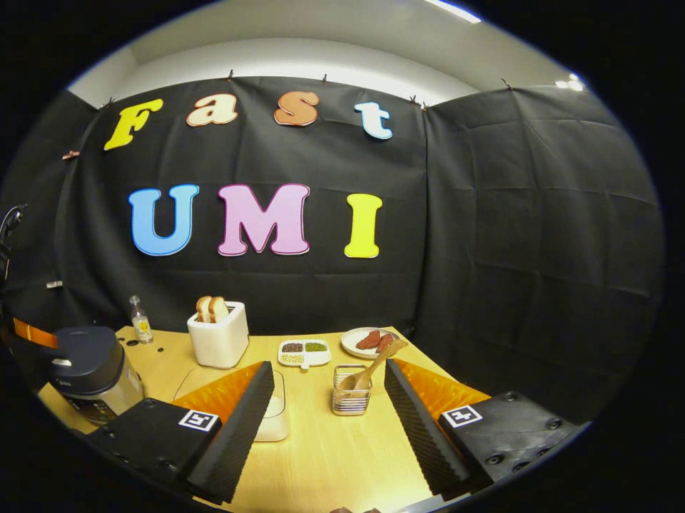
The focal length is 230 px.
Prompt: Say the depth of the white toaster at (218, 338). In centimeters, please. A rough figure will do. Spell it out.
Response: Fifty centimetres

Prompt: If I'm looking through this camera, how far away is the spot at (399, 297), in centimeters? A rough figure will do. Spell it out.
Response: One hundred ten centimetres

Prompt: From the small bottle at (138, 321), how far is the wooden spoon at (372, 366), in centimeters? A rough figure will do. Spell it out.
Response: Seventy-six centimetres

Prompt: What's farther from the viewpoint: the wooden spoon at (372, 366) or the spot at (371, 226)?
Response: The spot at (371, 226)

Prompt: Check if the small bottle at (138, 321) is closer to camera than the spot at (352, 317). True or false?
Response: True

Prompt: Quick check: how far is the white toaster at (218, 338) from the spot at (368, 330), in centimeters? A rough figure will do. Spell it out.
Response: Fifty-two centimetres

